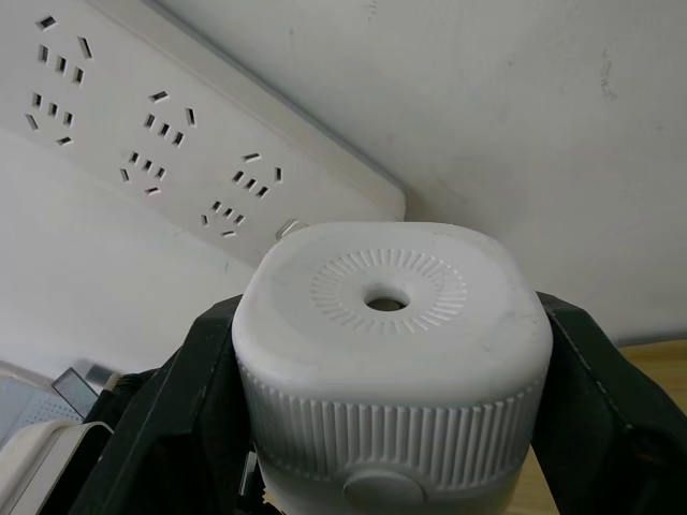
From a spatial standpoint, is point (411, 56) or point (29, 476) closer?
point (29, 476)

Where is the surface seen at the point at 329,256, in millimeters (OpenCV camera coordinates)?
(-3, -1, 92)

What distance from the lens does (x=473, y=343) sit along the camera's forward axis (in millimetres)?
65

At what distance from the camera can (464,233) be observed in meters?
0.097

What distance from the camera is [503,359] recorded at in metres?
0.062

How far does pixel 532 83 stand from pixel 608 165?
56 millimetres

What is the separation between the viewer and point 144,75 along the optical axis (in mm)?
150

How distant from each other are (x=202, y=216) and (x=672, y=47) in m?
0.196

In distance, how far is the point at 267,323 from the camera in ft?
0.230

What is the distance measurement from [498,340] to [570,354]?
14mm

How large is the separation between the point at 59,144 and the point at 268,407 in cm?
17.4

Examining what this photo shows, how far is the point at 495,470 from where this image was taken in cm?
6.7

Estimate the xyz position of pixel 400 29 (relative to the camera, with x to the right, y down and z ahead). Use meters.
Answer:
(0.022, -0.085, 0.151)

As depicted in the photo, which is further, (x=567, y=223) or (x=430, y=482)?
(x=567, y=223)

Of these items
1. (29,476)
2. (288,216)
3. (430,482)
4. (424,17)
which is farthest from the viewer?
(288,216)

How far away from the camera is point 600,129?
0.558ft

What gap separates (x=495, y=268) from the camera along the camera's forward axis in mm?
84

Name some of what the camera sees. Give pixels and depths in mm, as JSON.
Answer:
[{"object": "mosquito repellent heater", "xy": [392, 355], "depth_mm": 63}]
